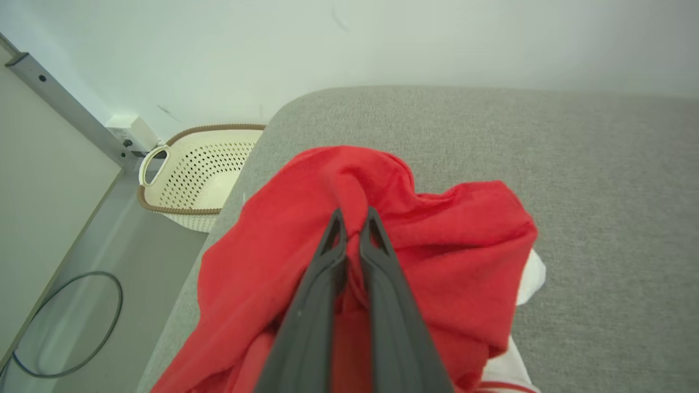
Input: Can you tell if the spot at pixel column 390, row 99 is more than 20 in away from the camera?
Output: Nope
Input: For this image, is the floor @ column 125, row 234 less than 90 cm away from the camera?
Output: Yep
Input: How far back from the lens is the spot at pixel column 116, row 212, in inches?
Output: 25.3 in
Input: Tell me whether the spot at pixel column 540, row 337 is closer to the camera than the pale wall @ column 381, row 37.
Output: Yep
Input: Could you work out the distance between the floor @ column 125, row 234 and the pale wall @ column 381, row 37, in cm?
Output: 70.3 cm
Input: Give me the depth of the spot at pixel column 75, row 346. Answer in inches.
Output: 18.9 in
